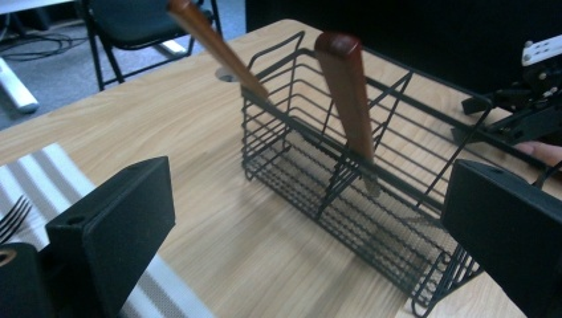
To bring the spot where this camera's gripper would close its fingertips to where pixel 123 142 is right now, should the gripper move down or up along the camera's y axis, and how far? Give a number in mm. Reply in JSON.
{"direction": "up", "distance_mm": 27}

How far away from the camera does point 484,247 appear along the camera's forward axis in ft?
0.24

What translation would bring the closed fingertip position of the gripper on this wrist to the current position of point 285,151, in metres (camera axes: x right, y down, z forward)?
(-0.004, -0.017, 0.232)

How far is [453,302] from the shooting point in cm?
24.4

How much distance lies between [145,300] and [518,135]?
0.41 meters

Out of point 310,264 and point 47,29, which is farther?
point 47,29

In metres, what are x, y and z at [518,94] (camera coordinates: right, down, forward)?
(0.306, -0.083, 0.367)

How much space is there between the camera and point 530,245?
62mm

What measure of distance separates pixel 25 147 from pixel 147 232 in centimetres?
34.9

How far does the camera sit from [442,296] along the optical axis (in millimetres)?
214

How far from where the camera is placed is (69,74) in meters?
1.45

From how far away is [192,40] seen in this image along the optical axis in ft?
4.33

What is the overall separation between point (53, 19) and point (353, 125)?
7.663 ft

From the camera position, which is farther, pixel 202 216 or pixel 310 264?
pixel 202 216

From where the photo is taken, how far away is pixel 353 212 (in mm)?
296

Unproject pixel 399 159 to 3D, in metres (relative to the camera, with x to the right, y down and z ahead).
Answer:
(0.146, 0.000, 0.354)

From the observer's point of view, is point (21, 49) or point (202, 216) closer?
point (202, 216)

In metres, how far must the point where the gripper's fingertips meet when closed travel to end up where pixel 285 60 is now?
0.17

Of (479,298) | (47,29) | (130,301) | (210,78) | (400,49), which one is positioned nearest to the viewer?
(130,301)

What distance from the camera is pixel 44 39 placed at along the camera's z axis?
65.12 inches

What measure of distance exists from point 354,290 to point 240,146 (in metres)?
0.20

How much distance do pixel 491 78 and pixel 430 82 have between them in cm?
79.0

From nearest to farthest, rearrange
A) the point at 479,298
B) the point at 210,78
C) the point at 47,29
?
the point at 479,298
the point at 210,78
the point at 47,29

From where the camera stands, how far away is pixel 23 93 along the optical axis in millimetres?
1246

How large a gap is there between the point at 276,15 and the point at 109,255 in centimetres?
161.9

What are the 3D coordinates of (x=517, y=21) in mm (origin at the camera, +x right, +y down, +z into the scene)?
(775, -451, 937)

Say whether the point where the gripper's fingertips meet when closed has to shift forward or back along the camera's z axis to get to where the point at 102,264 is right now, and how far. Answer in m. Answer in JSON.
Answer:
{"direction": "back", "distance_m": 0.055}
